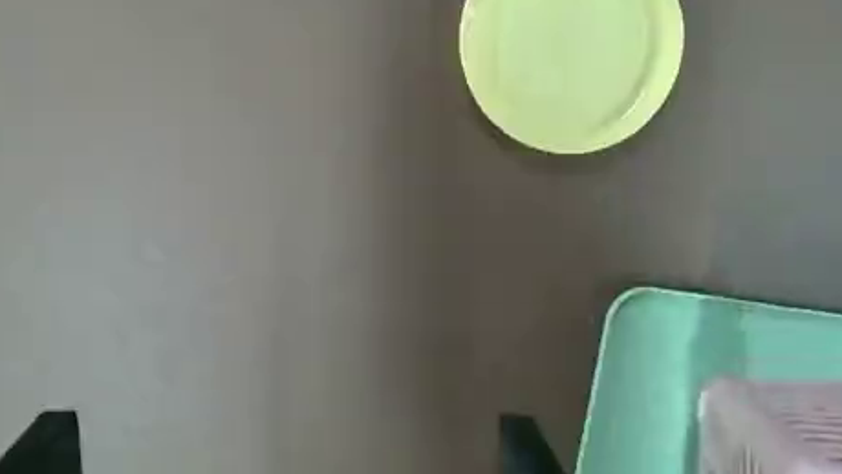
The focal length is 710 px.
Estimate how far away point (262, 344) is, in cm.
59.9
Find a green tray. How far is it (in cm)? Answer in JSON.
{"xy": [667, 341], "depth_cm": 61.3}
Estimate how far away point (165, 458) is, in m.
0.60
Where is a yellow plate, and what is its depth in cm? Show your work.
Pixel: (573, 28)
Endpoints: (460, 38), (683, 38)
Span in pixels = 683 - 460 = 223 px
Physical span ≈ 18.6 cm
Distance from the camera = focal length * physical span / span in pixels = 710 * 18.6 / 223 = 59.2 cm
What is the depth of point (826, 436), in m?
0.32
